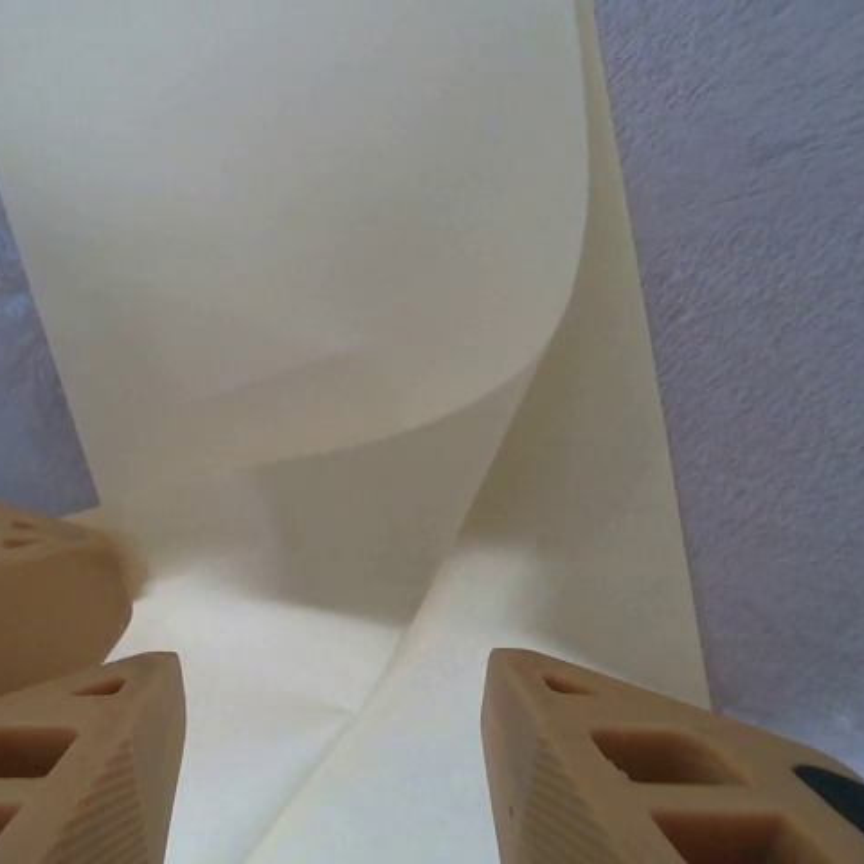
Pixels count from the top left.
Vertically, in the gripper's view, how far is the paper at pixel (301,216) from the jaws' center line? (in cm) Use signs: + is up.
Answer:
5.4
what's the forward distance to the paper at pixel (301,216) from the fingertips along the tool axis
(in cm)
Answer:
3.6
